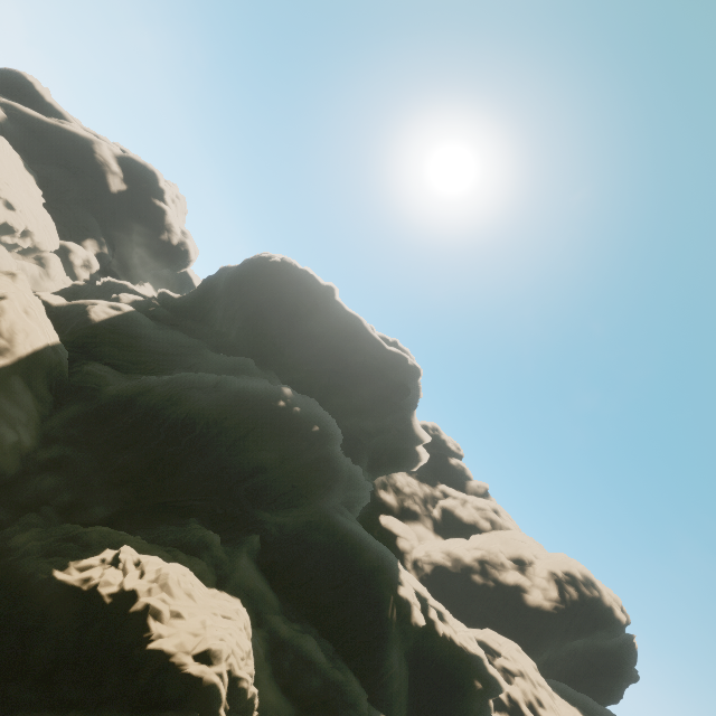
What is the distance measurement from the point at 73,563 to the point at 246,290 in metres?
45.2

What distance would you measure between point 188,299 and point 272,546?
45.6 metres

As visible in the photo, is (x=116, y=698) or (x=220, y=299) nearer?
(x=116, y=698)

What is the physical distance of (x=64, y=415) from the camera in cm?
3156

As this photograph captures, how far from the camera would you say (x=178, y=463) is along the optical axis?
3014 centimetres

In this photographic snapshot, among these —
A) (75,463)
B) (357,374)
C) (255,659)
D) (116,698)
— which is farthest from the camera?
(357,374)

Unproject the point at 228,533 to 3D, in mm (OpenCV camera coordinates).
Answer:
(-11437, 15497, 31688)

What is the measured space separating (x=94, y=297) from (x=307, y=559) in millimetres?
52938

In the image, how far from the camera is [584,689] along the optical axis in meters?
74.8

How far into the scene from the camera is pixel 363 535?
1421 inches

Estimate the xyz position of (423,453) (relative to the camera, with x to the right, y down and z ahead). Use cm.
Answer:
(1307, 1910, 7150)

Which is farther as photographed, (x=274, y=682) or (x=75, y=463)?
(x=75, y=463)

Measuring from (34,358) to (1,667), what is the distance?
2388 centimetres

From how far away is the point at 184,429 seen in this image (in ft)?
102

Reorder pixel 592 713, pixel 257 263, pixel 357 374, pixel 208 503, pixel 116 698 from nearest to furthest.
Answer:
pixel 116 698
pixel 208 503
pixel 357 374
pixel 257 263
pixel 592 713

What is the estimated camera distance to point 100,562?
18.1m

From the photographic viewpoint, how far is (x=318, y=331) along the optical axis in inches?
2240

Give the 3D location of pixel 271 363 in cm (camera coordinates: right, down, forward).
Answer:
(-1281, 74, 5288)

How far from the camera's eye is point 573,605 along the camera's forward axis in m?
76.6

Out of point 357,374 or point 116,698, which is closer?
point 116,698

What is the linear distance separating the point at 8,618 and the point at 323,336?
4385cm

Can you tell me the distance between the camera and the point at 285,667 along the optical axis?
23953mm

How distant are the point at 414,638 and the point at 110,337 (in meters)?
48.3
